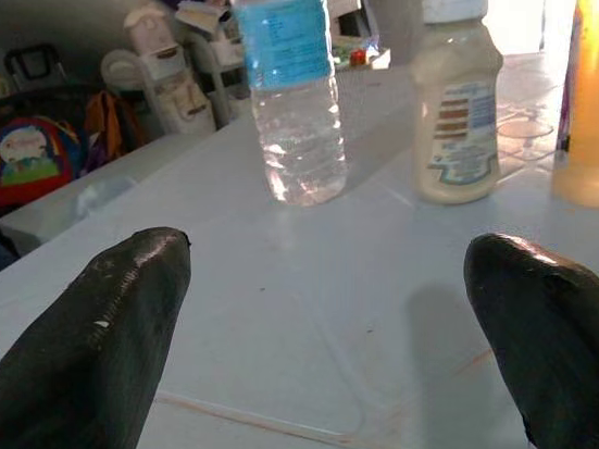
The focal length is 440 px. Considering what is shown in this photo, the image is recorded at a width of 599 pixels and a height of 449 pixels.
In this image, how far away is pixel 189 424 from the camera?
7.25 inches

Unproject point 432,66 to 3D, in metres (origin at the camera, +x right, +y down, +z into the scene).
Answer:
(0.082, -0.097, 0.271)

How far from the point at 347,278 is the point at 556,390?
189 millimetres

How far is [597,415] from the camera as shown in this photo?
0.203 feet

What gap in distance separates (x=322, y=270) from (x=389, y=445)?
0.399ft

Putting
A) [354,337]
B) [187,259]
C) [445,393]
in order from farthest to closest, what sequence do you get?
1. [354,337]
2. [445,393]
3. [187,259]

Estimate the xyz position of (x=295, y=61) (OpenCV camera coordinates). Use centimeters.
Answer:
(-0.3, -10.9, 29.4)

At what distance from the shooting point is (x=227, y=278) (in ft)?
0.913

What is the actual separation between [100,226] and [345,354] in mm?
278

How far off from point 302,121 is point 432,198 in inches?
4.21

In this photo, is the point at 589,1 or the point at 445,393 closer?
the point at 445,393

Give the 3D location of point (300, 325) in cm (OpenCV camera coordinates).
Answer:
(0.1, 5.2, 22.8)

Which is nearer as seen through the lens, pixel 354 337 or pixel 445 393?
pixel 445 393

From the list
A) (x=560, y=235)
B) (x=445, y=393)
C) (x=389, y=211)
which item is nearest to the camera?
(x=445, y=393)

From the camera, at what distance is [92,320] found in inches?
2.50

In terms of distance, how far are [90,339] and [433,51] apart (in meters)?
0.265

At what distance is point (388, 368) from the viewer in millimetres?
194

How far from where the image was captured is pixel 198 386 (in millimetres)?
202

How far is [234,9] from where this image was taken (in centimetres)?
29.1

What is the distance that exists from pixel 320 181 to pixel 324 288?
11.5 cm

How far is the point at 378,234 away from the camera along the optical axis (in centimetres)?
29.5

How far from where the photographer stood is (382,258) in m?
0.269

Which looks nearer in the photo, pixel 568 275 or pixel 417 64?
pixel 568 275
